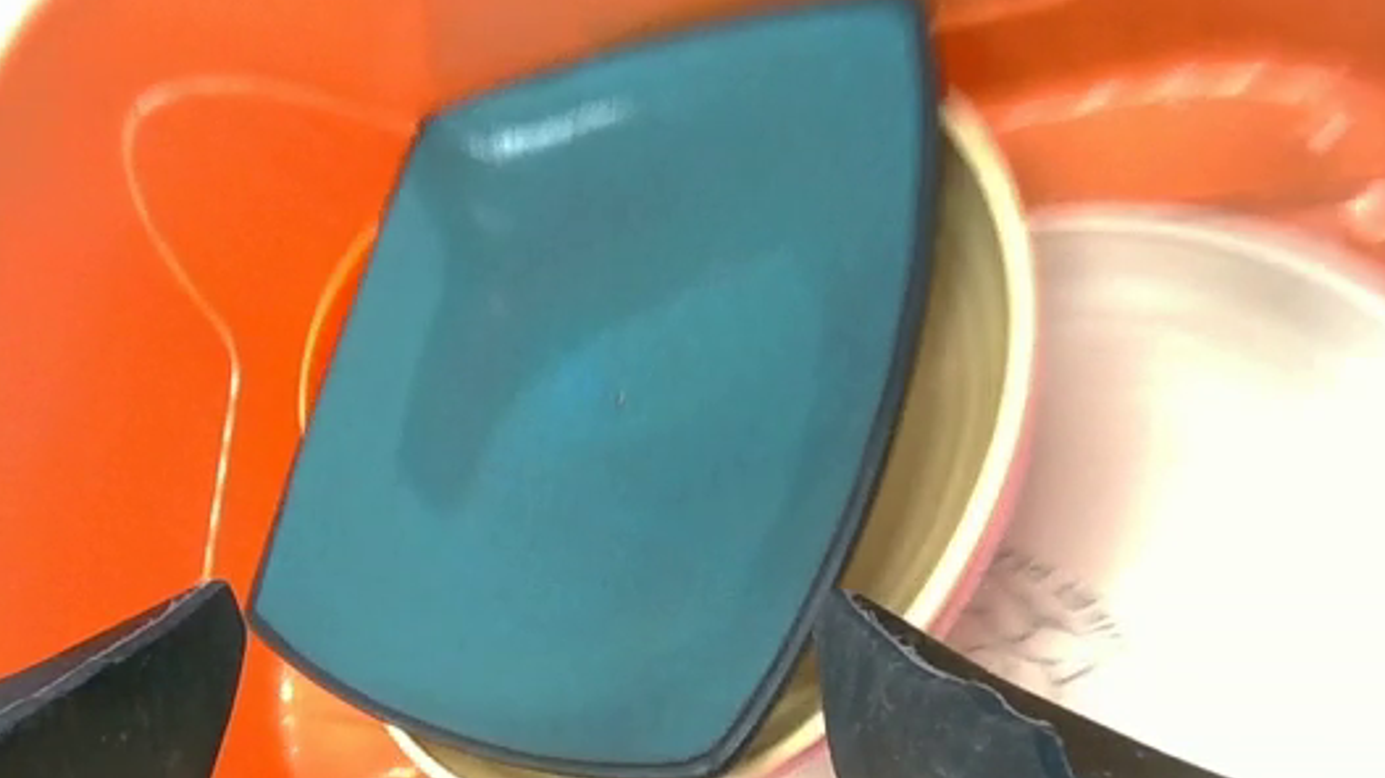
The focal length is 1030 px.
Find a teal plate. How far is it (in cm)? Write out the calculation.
Location: (608, 379)
Opposite edges: (480, 754), (752, 16)
Size in the image = sqrt((752 - 480)^2 + (754 - 16)^2) = 787 px
Real size: about 18.2 cm
Distance = focal length * real size / size in the image = 1030 * 18.2 / 787 = 23.8 cm
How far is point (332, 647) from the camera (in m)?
0.263
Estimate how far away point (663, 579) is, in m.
0.215
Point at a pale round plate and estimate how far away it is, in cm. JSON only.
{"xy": [1228, 537], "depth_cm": 21.7}
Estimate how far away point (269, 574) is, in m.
0.290
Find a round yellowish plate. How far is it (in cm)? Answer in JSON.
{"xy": [986, 356], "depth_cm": 19.4}
